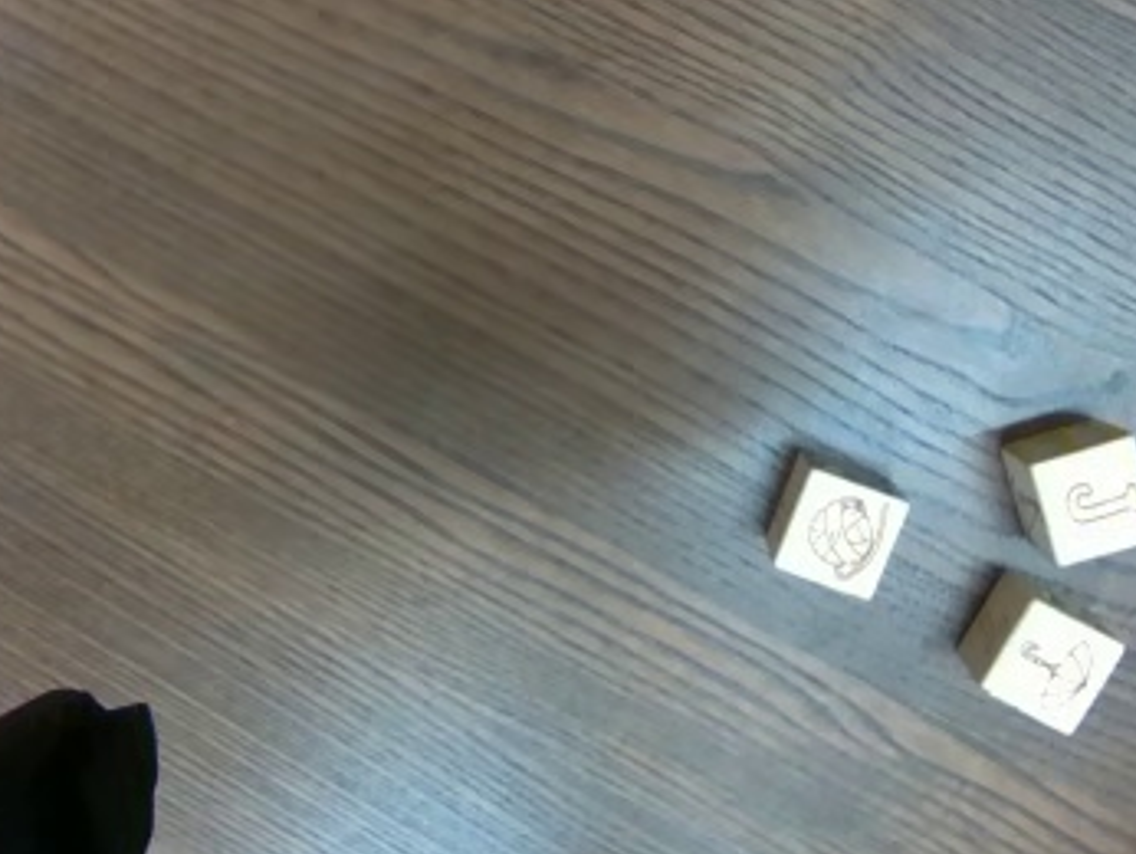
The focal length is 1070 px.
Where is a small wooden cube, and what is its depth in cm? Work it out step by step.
Position in the image: (1075, 464)
Endpoints: (1064, 429), (1098, 555)
Apparent span = √((1098 - 1064)² + (555 - 429)²) = 131 px
True span ≈ 3.6 cm
Distance = focal length × true span / apparent span = 1070 × 3.6 / 131 = 29.4 cm
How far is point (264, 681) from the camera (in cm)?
34.1
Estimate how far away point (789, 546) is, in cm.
29.6
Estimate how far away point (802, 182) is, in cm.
31.3
